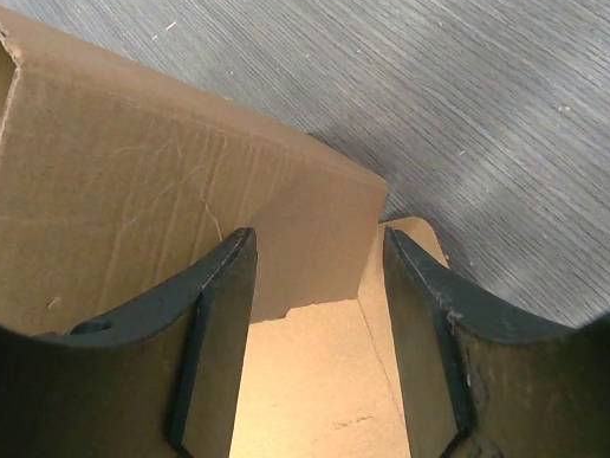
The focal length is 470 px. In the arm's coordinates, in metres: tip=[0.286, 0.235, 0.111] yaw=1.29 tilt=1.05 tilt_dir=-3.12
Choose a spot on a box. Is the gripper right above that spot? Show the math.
Box: pixel (101, 171)
Where the gripper would land: (407, 231)
Error right in the image ≈ -0.021 m
Error up in the image ≈ 0.015 m
Image right, in the arm's axes = (cos(yaw), sin(yaw)) = (cos(1.29), sin(1.29)) = (0.277, 0.961)
Image up, in the arm's axes = (-sin(yaw), cos(yaw)) = (-0.961, 0.277)
Move = error right × image right + error up × image up = -0.021 × (0.277, 0.961) + 0.015 × (-0.961, 0.277) = (-0.020, -0.016) m
Target = tip + move = (0.286, 0.235) + (-0.020, -0.016) = (0.266, 0.219) m
Length of the move = √((-0.020)² + (-0.016)²) = 0.026 m
Lined up (within 0.02 m)? 0.026 ≥ 0.02, so no
